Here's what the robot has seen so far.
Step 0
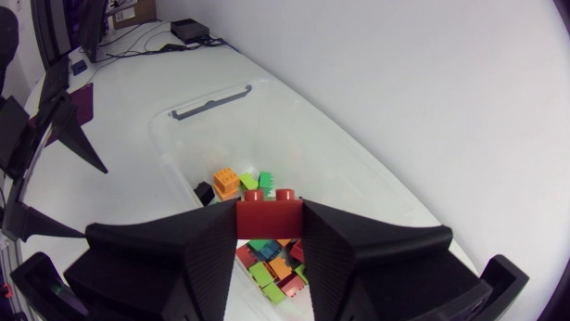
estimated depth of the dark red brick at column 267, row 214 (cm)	9.8
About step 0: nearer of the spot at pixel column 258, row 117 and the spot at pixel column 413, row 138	spot at pixel column 258, row 117
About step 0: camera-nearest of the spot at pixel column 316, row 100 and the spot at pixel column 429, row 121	spot at pixel column 429, row 121
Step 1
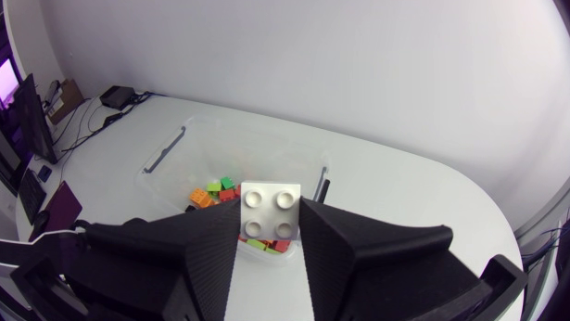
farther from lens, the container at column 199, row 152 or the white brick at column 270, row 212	container
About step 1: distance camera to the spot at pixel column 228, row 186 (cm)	44.6
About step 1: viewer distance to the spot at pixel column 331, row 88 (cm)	52.0
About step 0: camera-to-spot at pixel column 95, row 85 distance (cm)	47.1
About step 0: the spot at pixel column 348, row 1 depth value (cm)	35.6
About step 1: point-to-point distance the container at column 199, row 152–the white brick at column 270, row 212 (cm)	36.8
